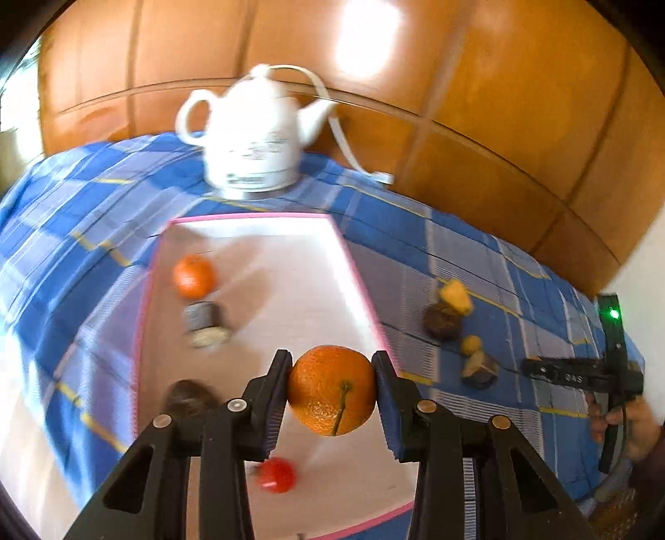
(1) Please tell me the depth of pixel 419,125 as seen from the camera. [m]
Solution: 0.373 metres
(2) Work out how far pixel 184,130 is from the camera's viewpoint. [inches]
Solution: 11.1 inches
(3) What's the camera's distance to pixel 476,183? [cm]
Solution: 41.4 centimetres
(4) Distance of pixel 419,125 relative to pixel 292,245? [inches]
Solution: 13.2 inches
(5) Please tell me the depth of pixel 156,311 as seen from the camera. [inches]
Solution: 7.2 inches
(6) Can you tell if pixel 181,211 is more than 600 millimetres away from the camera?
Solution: nope
